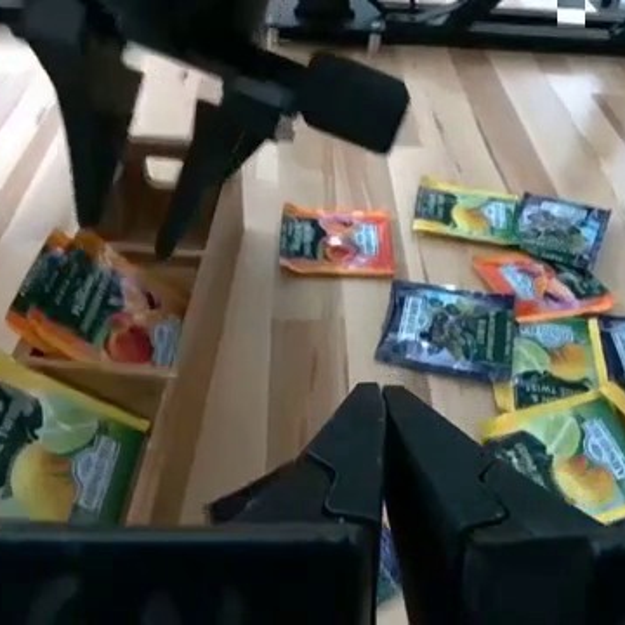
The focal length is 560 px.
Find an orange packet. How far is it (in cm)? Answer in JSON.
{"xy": [337, 243], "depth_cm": 38.2}
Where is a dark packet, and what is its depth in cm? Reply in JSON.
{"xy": [561, 226], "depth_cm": 40.6}
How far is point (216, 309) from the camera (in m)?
0.315
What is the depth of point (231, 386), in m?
0.302
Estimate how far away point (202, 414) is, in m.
0.287
